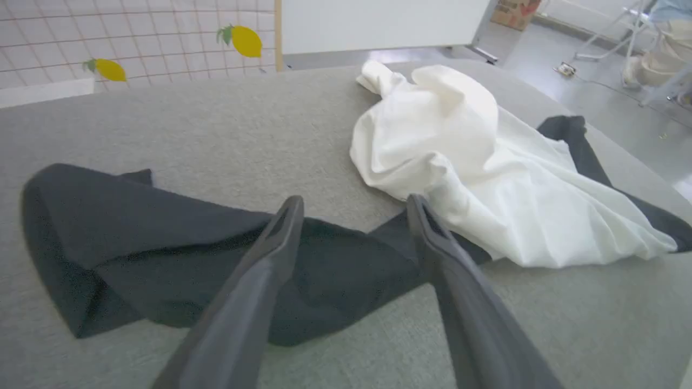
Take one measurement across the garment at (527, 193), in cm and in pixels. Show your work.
Real span ≈ 25.8 cm
Edge pixels: (374, 105), (632, 254)
Span in pixels = √((632 − 374)² + (254 − 105)²) = 298 px
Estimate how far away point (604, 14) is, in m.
2.368
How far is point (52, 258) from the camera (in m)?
0.136
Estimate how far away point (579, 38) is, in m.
2.581
